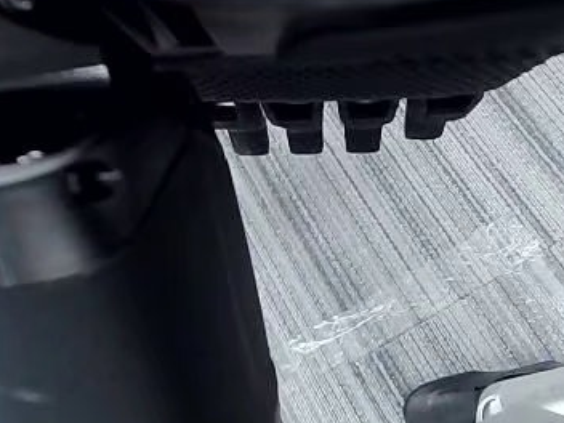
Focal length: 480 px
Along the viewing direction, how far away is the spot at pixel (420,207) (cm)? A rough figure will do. It's 62cm away.
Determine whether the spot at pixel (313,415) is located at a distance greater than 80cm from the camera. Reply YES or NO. NO
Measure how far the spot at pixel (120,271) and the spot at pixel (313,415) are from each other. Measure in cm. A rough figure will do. Around 61cm, point to point.
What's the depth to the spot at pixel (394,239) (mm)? Close to 622mm.
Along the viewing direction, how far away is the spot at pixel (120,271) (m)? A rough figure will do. That's 0.05m.
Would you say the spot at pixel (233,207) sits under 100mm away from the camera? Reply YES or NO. YES
